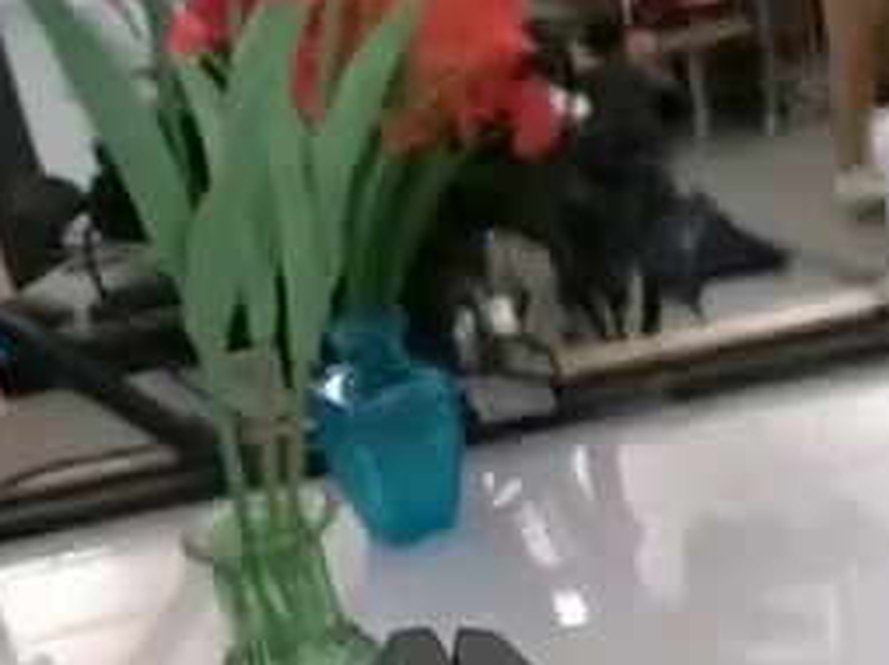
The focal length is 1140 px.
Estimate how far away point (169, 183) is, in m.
0.28
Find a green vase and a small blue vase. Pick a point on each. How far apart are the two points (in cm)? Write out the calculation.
Green vase: at (299, 649), depth: about 36.5 cm
Small blue vase: at (383, 404), depth: about 62.4 cm
Gap in the image plane: about 10.6 cm
Depth gap = 62.4 - 36.5 = 25.9 cm
Straight-line distance = sqrt(gap in the image plane^2 + depth gap^2) = sqrt(10.6^2 + 25.9^2) = 28.0 cm
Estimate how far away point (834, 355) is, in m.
0.77
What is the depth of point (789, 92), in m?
5.18
